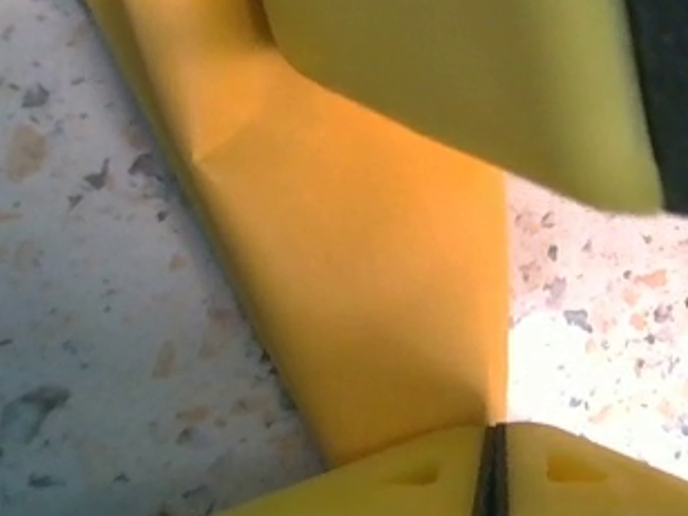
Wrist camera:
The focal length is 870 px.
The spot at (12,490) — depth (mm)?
81 mm
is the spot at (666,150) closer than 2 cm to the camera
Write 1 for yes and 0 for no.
0
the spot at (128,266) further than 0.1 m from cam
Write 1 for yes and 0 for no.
0
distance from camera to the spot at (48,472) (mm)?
81 mm
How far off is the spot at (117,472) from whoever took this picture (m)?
0.084 m
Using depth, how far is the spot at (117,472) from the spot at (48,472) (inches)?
0.2 in
